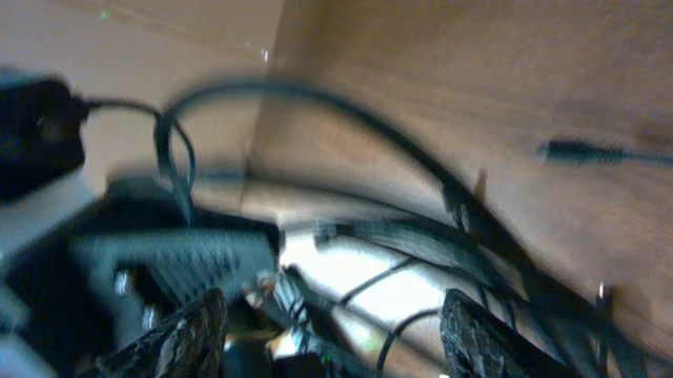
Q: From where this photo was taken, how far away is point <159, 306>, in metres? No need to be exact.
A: 0.15 m
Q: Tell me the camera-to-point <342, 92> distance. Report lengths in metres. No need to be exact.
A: 0.51 m
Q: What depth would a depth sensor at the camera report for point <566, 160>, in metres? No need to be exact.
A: 0.25 m
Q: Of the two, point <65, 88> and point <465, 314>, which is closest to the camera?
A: Point <465, 314>
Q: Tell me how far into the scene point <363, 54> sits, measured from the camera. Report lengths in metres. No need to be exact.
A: 0.47 m
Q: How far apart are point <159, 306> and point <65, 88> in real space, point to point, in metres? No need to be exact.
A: 0.10 m
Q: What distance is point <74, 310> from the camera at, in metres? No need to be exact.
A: 0.13 m
